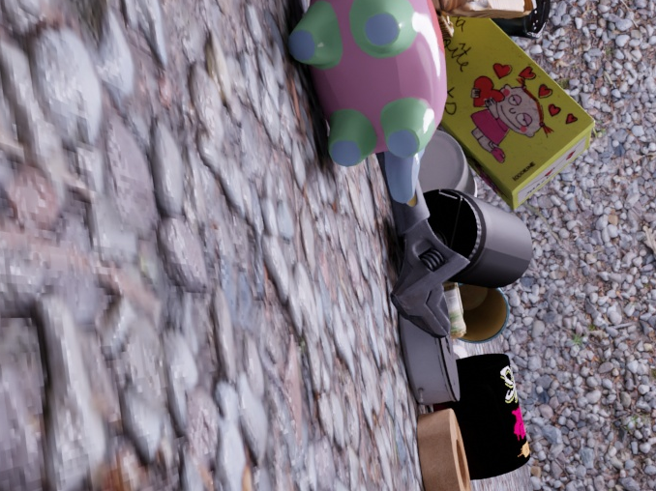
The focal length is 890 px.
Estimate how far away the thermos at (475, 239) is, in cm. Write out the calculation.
Edges: (431, 229), (529, 230)
Physical size across the line of sight ~ 9.6 cm
Size in pixels = sqrt((529 - 431)**2 + (230 - 229)**2) = 98 px
Distance from the camera = focal length * physical size / size in pixels = 890 * 9.6 / 98 = 87.2 cm
